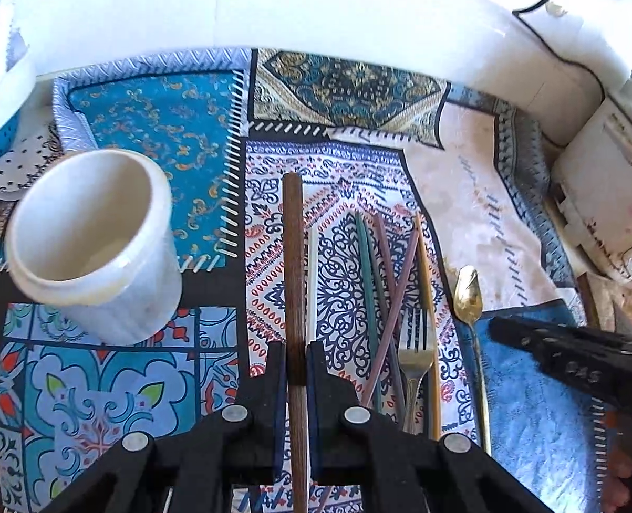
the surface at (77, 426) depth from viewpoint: 0.143 meters
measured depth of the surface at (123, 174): 0.146 meters
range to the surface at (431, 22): 0.281 meters
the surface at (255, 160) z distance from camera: 0.286 meters
